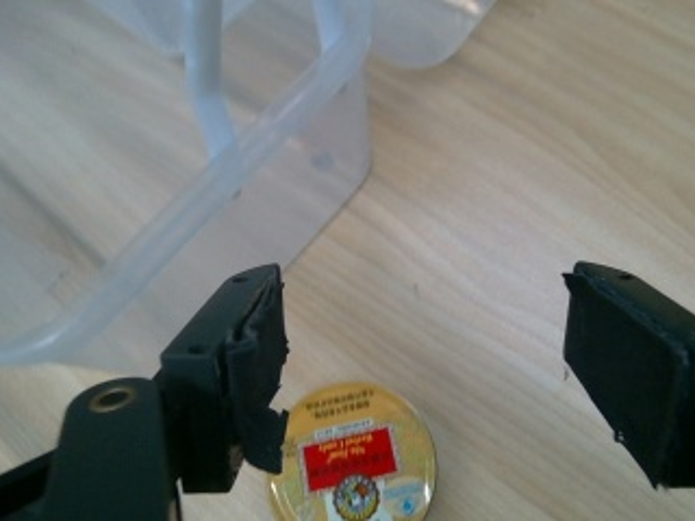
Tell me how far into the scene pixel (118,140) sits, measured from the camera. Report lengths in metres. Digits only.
0.29

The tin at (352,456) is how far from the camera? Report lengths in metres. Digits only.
0.19

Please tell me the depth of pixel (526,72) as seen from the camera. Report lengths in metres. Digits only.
0.28

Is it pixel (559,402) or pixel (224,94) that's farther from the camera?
pixel (224,94)

